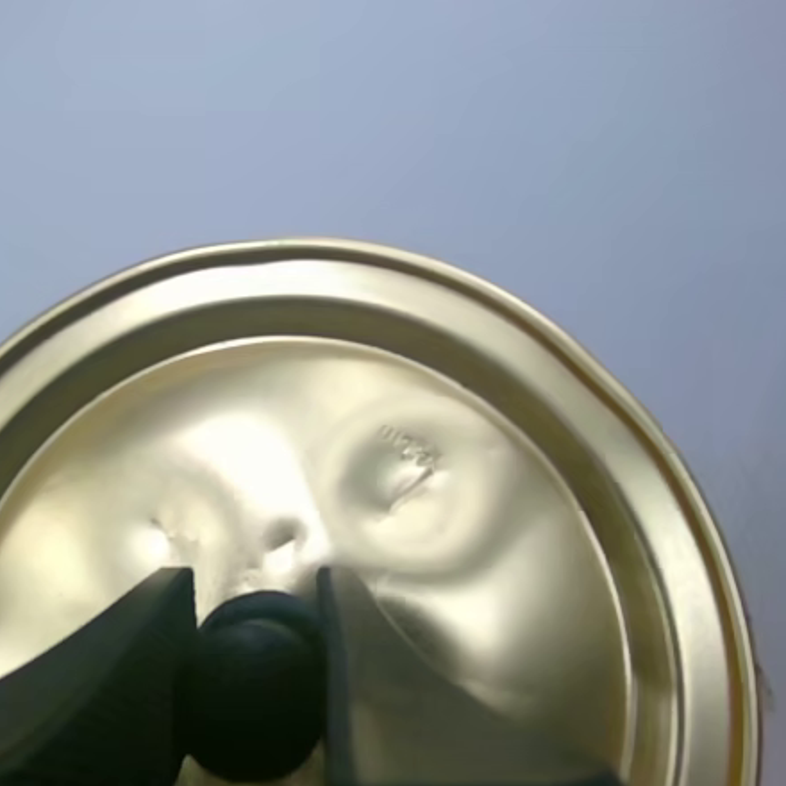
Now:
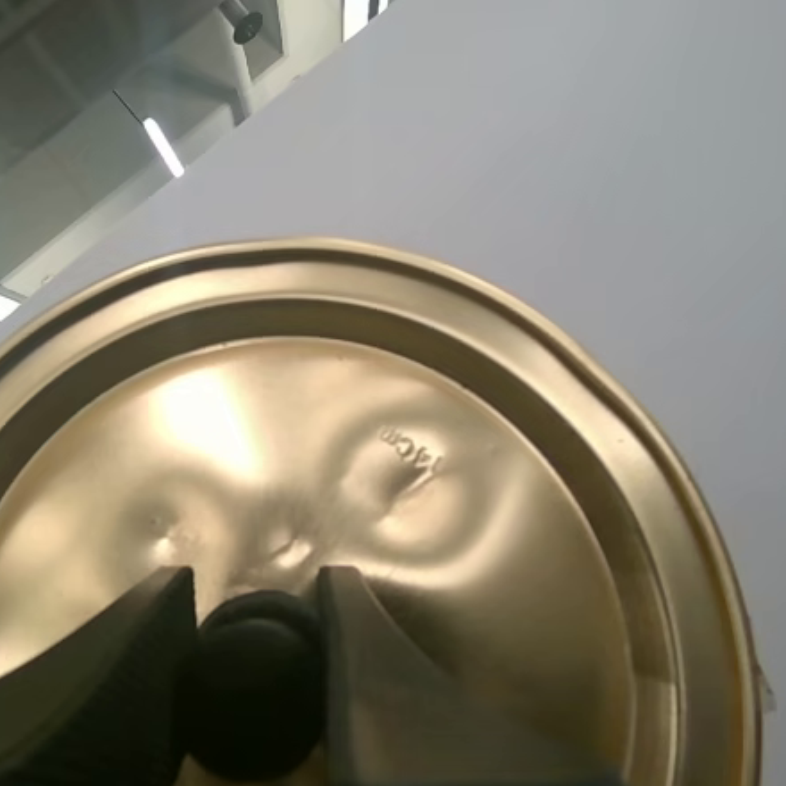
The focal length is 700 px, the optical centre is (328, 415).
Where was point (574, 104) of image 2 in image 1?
out of view
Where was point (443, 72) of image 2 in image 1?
out of view
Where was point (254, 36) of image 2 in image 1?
out of view
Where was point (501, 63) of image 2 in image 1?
out of view
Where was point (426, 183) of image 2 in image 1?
out of view
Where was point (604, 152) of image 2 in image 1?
out of view
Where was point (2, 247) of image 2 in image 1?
out of view
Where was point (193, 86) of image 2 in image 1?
out of view
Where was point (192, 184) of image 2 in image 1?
out of view
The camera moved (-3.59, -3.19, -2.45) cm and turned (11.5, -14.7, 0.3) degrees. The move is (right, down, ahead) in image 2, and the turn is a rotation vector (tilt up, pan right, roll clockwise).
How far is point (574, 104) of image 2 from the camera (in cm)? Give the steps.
In image 1: out of view, so can't triangulate
Estimated depth ≈ 32.0 cm
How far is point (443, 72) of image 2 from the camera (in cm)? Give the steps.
In image 1: out of view, so can't triangulate
Estimated depth ≈ 31.8 cm
